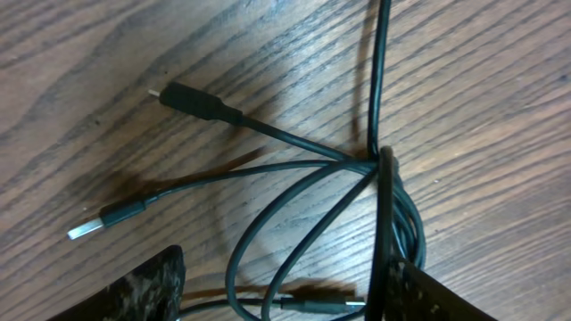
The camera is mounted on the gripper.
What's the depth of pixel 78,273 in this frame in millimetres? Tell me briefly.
It's roughly 151 mm from the lens.
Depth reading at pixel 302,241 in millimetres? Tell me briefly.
Around 161 mm.
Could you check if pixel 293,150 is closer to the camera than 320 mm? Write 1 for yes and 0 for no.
1
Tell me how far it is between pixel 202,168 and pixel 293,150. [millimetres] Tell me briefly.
Close to 47 mm.
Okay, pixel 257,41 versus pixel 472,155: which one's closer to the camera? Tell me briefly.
That would be pixel 257,41.
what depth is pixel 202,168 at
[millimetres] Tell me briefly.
I'd say 144 mm.
